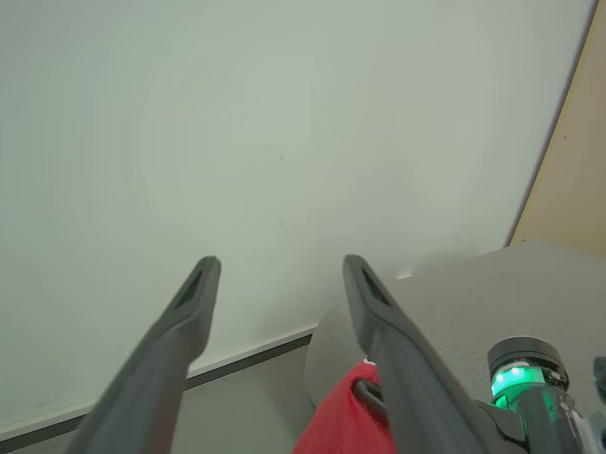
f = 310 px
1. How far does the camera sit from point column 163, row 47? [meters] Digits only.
0.499
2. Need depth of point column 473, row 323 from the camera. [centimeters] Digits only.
60.9
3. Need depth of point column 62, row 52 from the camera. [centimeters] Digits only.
42.1
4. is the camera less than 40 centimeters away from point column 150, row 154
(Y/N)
N.
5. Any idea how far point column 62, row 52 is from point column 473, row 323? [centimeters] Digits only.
83.7
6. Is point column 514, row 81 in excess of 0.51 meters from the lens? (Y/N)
Y.
